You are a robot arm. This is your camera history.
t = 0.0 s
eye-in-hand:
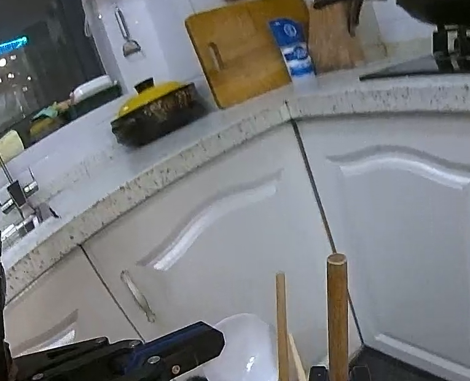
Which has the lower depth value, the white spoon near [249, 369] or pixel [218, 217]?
the white spoon near [249, 369]
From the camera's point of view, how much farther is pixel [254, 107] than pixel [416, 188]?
7.9 in
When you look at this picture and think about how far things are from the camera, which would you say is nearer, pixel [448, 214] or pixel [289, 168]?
pixel [448, 214]
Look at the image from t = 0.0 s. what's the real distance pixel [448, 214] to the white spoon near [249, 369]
19.1 in
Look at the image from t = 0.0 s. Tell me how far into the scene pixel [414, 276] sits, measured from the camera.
26.8 in
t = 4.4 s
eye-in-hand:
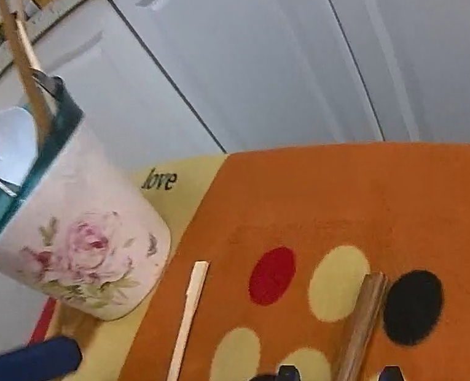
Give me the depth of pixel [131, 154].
32.9 in
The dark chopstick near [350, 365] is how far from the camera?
5.4 in
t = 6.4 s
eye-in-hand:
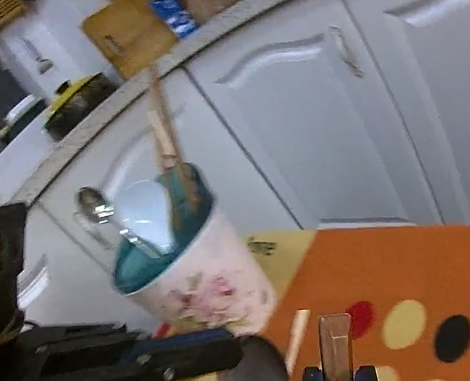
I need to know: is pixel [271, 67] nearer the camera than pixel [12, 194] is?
yes
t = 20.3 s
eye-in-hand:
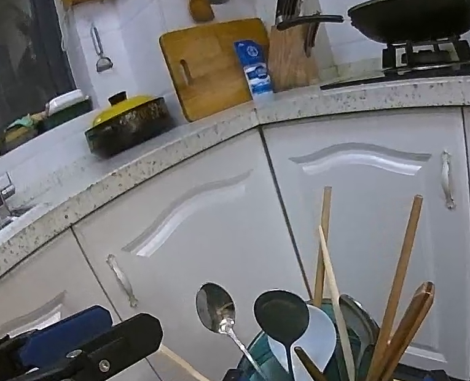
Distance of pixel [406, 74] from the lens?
27.8 in
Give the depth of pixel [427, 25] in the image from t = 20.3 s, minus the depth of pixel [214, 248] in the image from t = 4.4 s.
17.9 in
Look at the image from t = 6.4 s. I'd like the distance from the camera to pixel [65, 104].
40.7 in
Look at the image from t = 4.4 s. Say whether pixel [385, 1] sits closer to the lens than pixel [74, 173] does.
no
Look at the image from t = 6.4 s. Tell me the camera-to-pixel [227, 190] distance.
38.8 in
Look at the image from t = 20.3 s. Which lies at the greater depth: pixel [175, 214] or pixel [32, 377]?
pixel [175, 214]
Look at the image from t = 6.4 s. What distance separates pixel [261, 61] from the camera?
30.5 in
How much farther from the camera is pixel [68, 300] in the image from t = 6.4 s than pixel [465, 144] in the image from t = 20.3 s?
6.6 in
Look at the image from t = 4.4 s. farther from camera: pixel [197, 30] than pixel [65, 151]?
yes
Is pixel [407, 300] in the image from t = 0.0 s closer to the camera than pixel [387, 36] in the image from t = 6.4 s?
no
